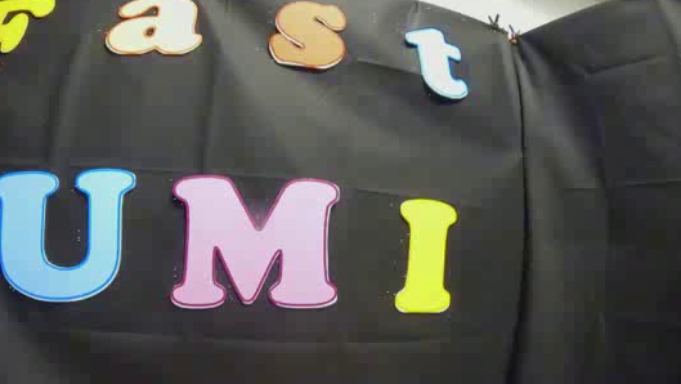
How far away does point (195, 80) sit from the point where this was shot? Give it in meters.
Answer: Roughly 0.901m.
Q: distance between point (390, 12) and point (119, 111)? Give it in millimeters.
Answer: Roughly 838mm.
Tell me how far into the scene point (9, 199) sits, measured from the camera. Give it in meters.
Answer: Roughly 0.690m.
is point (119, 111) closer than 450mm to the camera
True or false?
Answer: False.
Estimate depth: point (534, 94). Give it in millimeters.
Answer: Roughly 1221mm.
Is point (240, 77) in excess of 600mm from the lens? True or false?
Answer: True.
